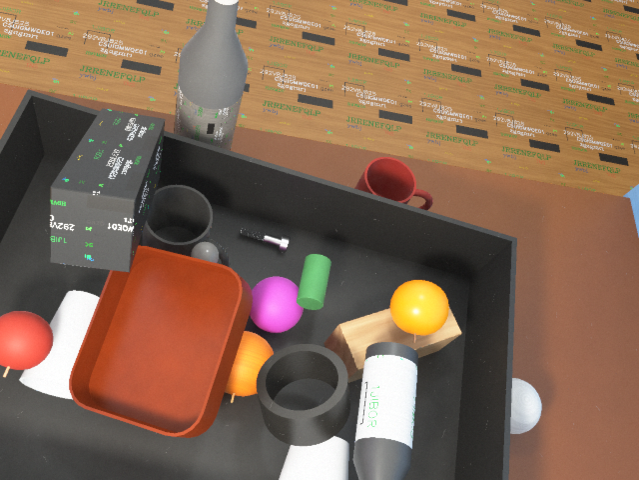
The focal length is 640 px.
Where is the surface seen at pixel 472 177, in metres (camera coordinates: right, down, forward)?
(0.234, -0.095, 0.979)

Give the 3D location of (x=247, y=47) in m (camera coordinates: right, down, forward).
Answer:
(-0.207, -0.549, 1.832)

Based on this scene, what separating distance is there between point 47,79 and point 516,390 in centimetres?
138.8

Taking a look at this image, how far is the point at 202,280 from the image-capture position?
2.237ft

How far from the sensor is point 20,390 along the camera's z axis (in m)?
0.685

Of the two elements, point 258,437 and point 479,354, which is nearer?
point 258,437

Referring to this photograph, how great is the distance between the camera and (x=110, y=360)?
673mm

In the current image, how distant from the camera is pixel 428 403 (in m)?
0.793

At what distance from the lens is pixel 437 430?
2.561 feet

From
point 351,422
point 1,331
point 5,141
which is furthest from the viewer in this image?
point 351,422

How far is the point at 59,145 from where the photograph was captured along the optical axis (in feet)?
2.600

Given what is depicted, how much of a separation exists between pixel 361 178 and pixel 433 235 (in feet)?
0.388

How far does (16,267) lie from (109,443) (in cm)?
23.2

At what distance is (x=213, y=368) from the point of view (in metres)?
0.648

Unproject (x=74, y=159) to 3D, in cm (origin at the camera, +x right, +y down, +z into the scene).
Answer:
(-22.2, -7.3, 58.0)

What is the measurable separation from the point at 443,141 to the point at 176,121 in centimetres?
120.2

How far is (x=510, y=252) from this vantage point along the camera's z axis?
785mm

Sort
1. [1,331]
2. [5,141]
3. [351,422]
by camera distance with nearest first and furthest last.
[1,331]
[5,141]
[351,422]

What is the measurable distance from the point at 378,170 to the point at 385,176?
17 millimetres

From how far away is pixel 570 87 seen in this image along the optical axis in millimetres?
2098

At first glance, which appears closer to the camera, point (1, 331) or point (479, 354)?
point (1, 331)

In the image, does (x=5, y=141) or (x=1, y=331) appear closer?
(x=1, y=331)

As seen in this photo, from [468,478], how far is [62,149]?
0.625m
